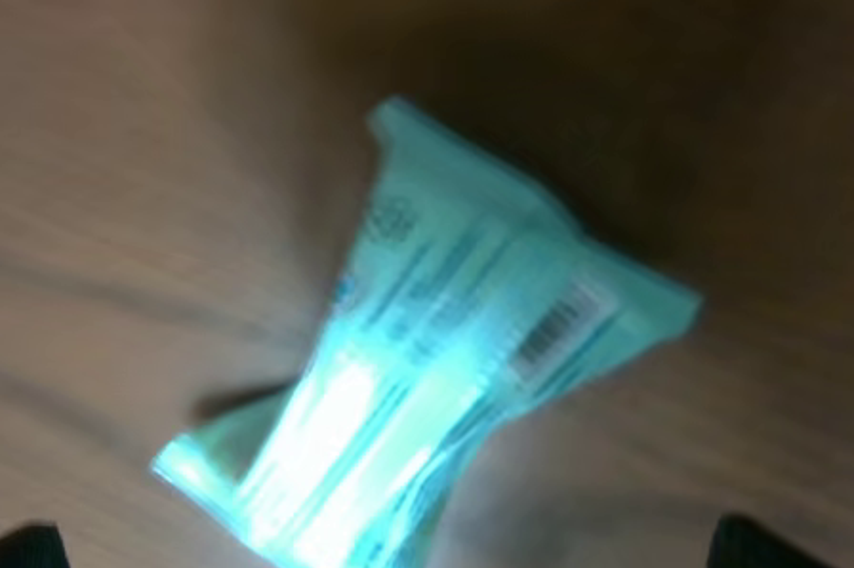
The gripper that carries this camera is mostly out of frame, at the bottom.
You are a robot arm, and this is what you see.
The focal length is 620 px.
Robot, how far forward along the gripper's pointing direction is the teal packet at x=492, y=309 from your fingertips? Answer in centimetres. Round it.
5 centimetres.
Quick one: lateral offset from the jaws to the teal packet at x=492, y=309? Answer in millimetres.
30 millimetres right.
